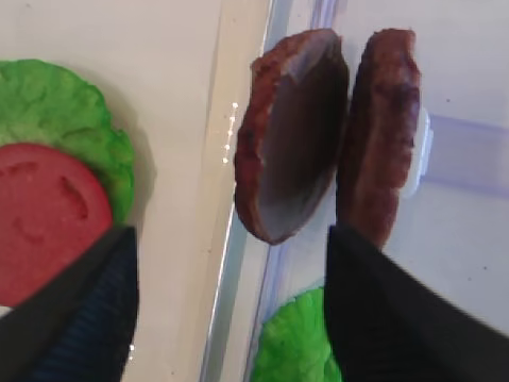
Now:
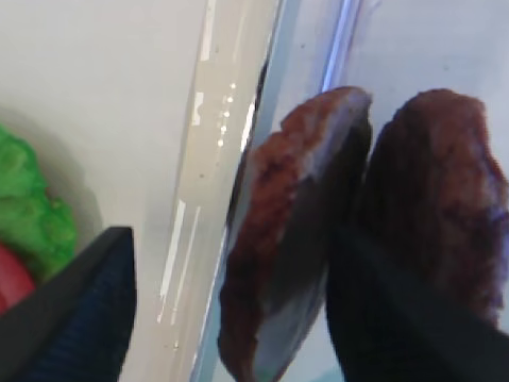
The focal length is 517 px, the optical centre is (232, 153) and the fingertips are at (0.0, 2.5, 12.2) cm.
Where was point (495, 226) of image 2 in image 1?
[406, 94]
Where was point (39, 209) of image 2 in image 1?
[107, 137]
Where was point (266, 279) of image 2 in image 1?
[261, 138]
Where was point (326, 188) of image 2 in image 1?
[306, 94]
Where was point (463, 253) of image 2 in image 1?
[386, 112]
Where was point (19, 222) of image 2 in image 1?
[93, 147]
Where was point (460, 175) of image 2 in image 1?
[387, 67]
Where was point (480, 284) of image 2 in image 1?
[398, 131]
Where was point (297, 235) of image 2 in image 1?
[283, 118]
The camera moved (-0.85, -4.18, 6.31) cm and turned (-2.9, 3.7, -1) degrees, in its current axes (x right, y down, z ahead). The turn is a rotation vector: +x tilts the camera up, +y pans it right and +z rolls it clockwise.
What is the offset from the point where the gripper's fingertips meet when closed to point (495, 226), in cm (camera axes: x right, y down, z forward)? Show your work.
In image 1: (406, 94)
Lens distortion: small
Corrected for the turn = (406, 94) rotated by (2.9, -3.7, 1) degrees = (372, 71)
Shift in y = 71 − 226 = -155 px
Pixels from centre = 71 − 153 = -82 px
Depth = (focal length × move down − pixels from centre × move ahead) / shift = (517 × (-4.18) − (-82) × 6.31) / (-155) = (-2161.06 − (-517.42)) / (-155) = -1643.64 / (-155) = 10.6 cm
Right of the camera = (x − centre x) × depth / focal length = (495 − 232) × 10.6 / 517 = 5.4 cm
Down from the camera = (y − centre y) × depth / focal length = (226 − 153) × 10.6 / 517 = 1.5 cm
From the fingertips = (right, down, depth) − fingertips = (5.4, 1.5, 10.6) − (0.0, 2.5, 12.2) = (5.4, -1.0, -1.6) cm
Between the fingers? no
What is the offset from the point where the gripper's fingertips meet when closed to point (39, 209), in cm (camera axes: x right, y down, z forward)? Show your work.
In image 1: (107, 137)
Lens distortion: small
Corrected for the turn = (107, 137) rotated by (2.9, -3.7, 1) degrees = (71, 108)
Shift in y = 108 − 209 = -101 px
Pixels from centre = 108 − 153 = -45 px
Depth = (focal length × move down − pixels from centre × move ahead) / shift = (517 × (-4.18) − (-45) × 6.31) / (-101) = (-2161.06 − (-283.95)) / (-101) = -1877.11 / (-101) = 18.6 cm
Right of the camera = (x − centre x) × depth / focal length = (39 − 232) × 18.6 / 517 = -6.9 cm
Down from the camera = (y − centre y) × depth / focal length = (209 − 153) × 18.6 / 517 = 2.0 cm
From the fingertips = (right, down, depth) − fingertips = (-6.9, 2.0, 18.6) − (0.0, 2.5, 12.2) = (-6.9, -0.5, 6.4) cm
Between the fingers? no
